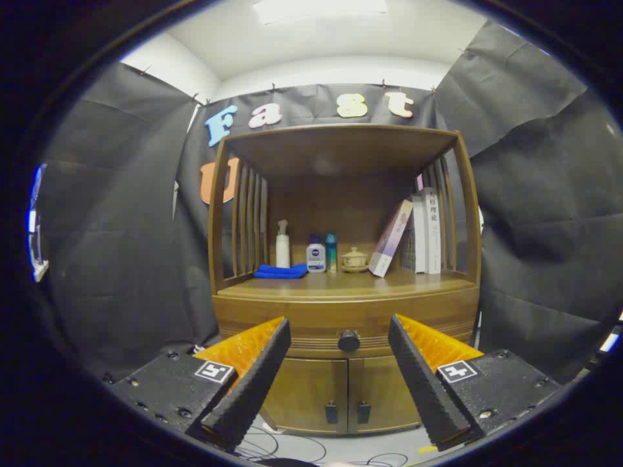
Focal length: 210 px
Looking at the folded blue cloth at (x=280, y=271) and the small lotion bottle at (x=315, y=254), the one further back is the small lotion bottle.
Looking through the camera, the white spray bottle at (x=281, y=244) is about 66.9 cm away.
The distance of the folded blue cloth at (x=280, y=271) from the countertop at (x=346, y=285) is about 19.5 cm.
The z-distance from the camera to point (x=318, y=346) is 33.5 cm.
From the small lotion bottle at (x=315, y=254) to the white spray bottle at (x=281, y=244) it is 11.7 cm.
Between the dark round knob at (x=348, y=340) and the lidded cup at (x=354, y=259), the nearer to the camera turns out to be the dark round knob.
